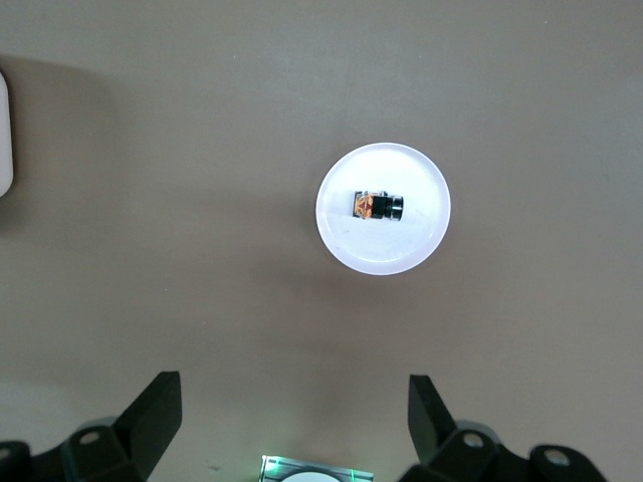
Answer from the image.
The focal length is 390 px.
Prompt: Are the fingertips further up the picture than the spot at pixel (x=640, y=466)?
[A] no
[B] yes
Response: [B]

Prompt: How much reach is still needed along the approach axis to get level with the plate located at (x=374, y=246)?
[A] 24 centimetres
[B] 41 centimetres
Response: [B]

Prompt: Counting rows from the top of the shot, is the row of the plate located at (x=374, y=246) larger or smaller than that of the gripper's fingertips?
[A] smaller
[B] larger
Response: [A]

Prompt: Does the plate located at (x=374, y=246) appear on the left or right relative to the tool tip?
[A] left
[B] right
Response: [B]

